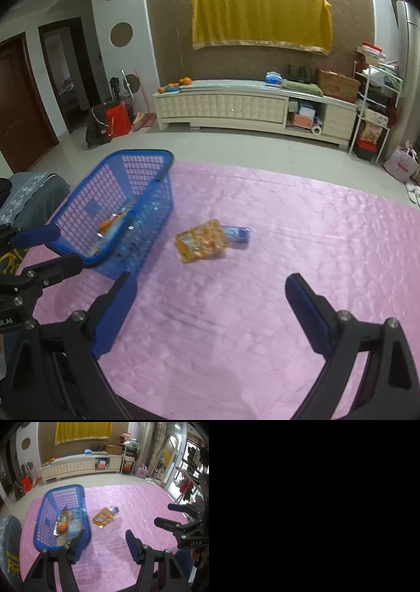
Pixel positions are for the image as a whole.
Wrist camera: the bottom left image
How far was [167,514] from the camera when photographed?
0.411 meters

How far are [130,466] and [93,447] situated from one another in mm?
956

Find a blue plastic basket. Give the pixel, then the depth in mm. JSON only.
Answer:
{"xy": [44, 521], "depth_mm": 229}

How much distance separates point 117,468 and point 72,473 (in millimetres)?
961

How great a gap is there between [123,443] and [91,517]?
1.683 metres

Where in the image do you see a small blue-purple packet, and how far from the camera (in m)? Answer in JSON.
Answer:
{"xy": [114, 509], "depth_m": 0.382}

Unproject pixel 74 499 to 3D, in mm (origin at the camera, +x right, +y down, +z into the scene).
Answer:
(-145, -50, 355)

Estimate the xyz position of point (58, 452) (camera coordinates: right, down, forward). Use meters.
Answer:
(-1.022, -1.222, 1.170)

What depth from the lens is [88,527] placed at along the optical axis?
197mm

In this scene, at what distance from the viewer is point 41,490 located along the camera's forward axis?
112.7cm

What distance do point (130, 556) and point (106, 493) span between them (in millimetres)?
372

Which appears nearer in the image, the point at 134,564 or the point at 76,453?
the point at 134,564

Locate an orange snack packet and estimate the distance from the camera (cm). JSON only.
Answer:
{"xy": [103, 516], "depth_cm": 35.7}

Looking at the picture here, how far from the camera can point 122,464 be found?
4.995ft

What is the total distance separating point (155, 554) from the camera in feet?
0.206

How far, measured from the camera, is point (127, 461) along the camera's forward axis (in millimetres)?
1457

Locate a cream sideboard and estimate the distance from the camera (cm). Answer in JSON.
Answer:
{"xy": [78, 465], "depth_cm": 129.0}

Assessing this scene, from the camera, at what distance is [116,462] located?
147.3 cm

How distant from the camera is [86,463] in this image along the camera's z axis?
1312mm

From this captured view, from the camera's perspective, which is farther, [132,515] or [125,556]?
[132,515]

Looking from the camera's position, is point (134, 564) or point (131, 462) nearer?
point (134, 564)

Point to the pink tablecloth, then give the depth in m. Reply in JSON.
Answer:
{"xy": [137, 505], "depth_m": 0.441}

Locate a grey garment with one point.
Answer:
(10, 539)
